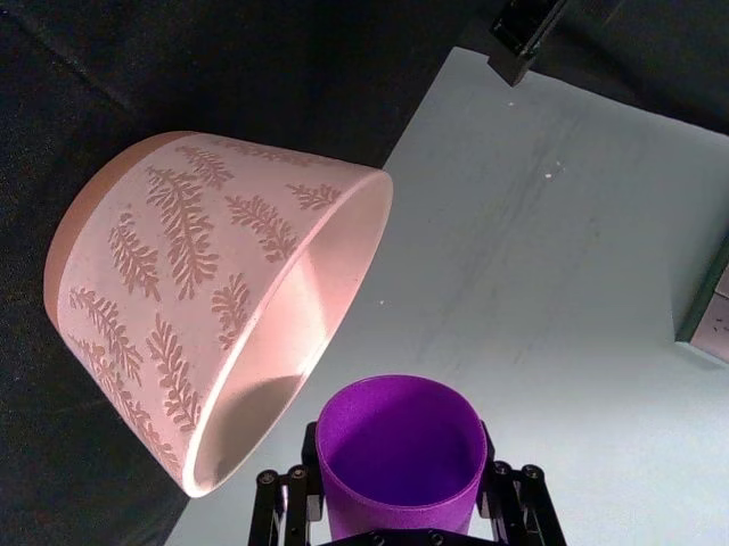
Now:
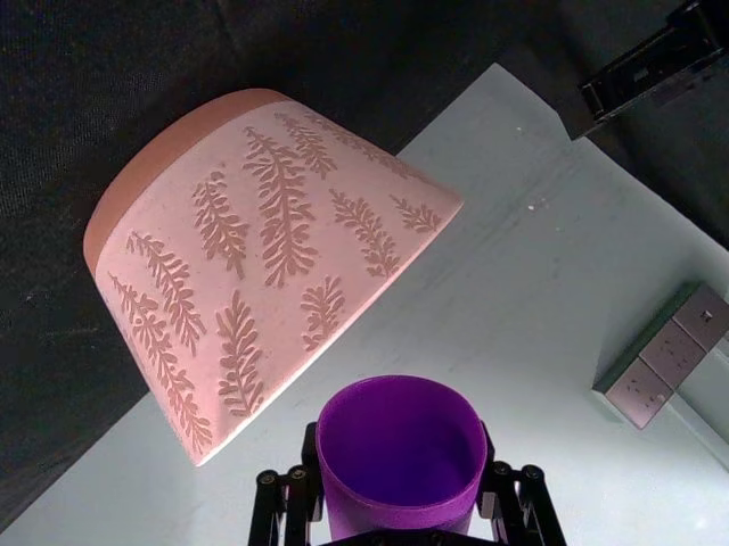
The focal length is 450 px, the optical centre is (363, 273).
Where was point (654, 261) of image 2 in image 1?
[700, 188]
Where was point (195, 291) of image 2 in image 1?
[126, 325]
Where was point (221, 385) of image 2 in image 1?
[167, 405]
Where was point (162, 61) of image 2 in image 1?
[41, 130]
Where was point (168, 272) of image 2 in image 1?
[103, 316]
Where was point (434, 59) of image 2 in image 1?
[369, 60]
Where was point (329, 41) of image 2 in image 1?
[226, 71]
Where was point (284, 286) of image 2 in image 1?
[194, 295]
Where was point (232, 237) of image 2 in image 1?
[145, 266]
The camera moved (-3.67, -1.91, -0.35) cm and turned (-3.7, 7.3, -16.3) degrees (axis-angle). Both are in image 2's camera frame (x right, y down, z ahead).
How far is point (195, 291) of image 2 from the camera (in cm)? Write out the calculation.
Match in image 1: (126, 325)
Lens distortion: small
Corrected for the turn = (126, 325) rotated by (3.7, -7.3, 16.3) degrees = (46, 217)
Parallax in x = 46 - 195 = -149 px
Pixels from centre = 46 - 363 = -317 px
Depth = (focal length · move right - pixels from centre · move ahead) / parallax = (450 · (-3.67) - (-317) · (-0.35)) / (-149) = (-1651.5 - 110.95) / (-149) = -1762.45 / (-149) = 11.8 cm
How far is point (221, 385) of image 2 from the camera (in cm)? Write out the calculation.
Match in image 1: (167, 405)
Lens distortion: small
Corrected for the turn = (167, 405) rotated by (3.7, -7.3, 16.3) degrees = (71, 311)
Parallax in x = 71 - 221 = -150 px
Pixels from centre = 71 - 363 = -292 px
Depth = (focal length · move right - pixels from centre · move ahead) / parallax = (450 · (-3.67) - (-292) · (-0.35)) / (-150) = (-1651.5 - 102.2) / (-150) = -1753.7 / (-150) = 11.7 cm
